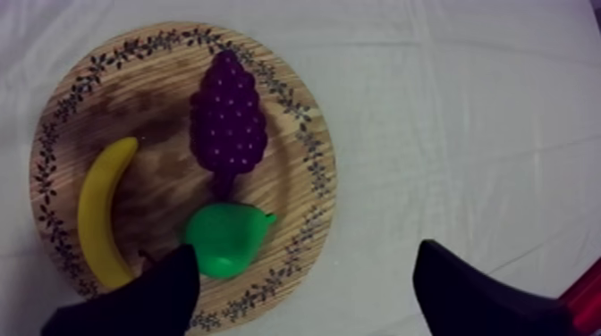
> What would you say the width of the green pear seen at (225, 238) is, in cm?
I'd say 7.2 cm.
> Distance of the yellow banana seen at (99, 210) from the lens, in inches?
I'd say 11.0 in.
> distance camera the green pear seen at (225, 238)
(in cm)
I'd say 30.7 cm.
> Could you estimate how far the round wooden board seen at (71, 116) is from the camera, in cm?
About 29.2 cm from the camera.
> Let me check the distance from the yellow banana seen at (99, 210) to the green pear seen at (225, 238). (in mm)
Best guess: 123 mm.
